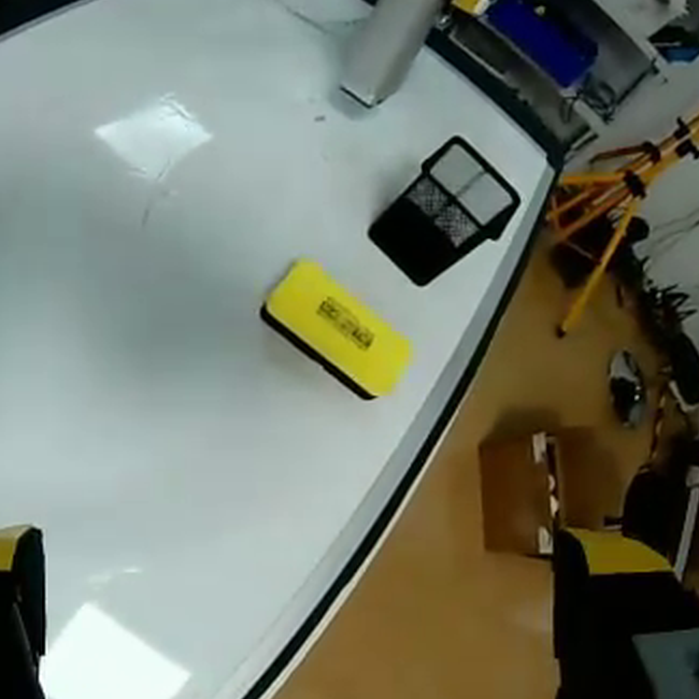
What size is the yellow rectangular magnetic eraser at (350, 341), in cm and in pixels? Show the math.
Actual size ≈ 10.8 cm
Opposite edges: (281, 284), (396, 380)
Apparent size = √((396 − 281)² + (380 − 284)²) = 150 px
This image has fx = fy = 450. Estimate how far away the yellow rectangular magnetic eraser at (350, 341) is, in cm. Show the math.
Depth = focal length × actual size / apparent size = 450 × 10.8 / 150 = 32.4 cm
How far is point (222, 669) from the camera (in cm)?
23.6
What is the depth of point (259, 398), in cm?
30.9
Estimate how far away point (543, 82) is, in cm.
162.3
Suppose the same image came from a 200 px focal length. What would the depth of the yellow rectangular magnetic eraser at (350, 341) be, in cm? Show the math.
Depth = focal length × actual size / apparent size = 200 × 10.8 / 150 = 14.4 cm
